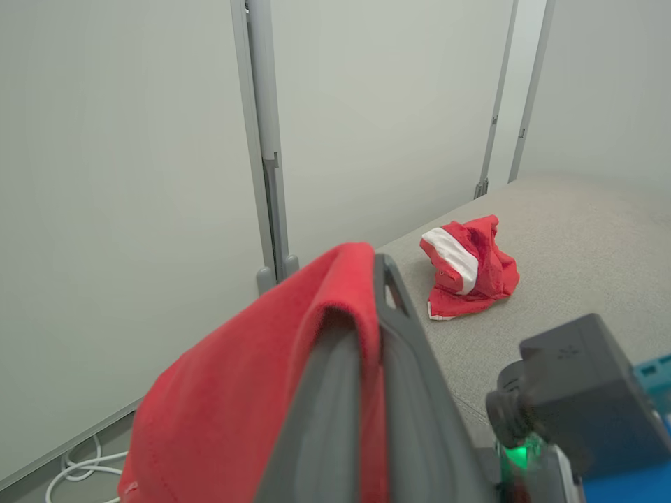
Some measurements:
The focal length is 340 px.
Determine whether the spot at (575, 52) is positioned at a distance of less than 490 millimetres from the camera.
Nope
Determine whether the seat near (596, 237) is positioned at a distance of less than 1000 millimetres from the camera.
Yep
Determine whether the spot at (341, 163) is positioned at a distance of less than 1300 millimetres from the camera.
Yep
Determine whether the spot at (415, 134) is positioned at a distance of less than 610 millimetres from the camera.
Nope
Determine whether the spot at (532, 98) is positioned at a distance of less than 3000 millimetres from the camera.
Yep
Determine whether the spot at (31, 119) is positioned at a distance of less than 200 millimetres from the camera.
Nope
